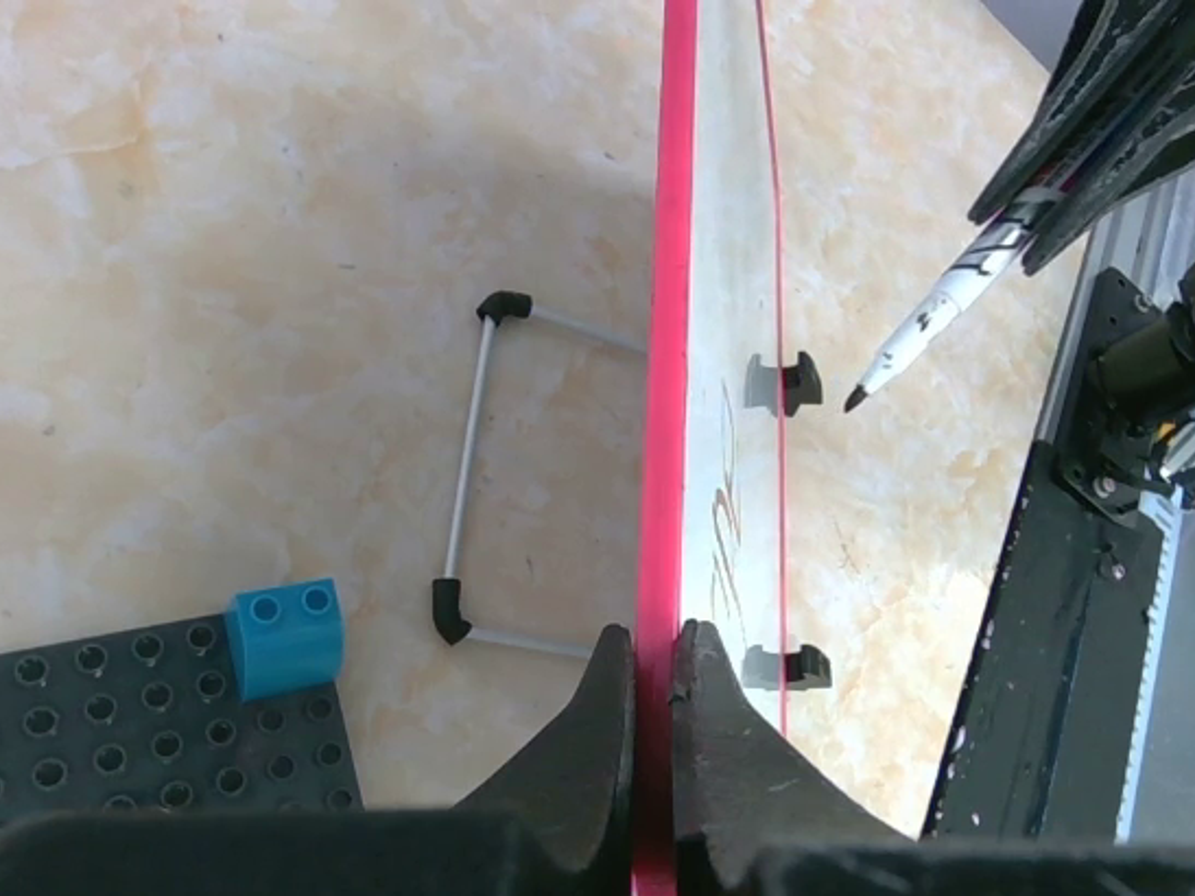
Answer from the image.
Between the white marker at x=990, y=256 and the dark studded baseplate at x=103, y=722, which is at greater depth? The dark studded baseplate is farther.
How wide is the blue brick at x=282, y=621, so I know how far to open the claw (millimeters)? Probably around 33 millimeters.
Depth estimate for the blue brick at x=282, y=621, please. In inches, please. 12 inches, roughly.
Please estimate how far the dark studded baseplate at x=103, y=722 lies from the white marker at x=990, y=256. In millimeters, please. Estimated: 289 millimeters.
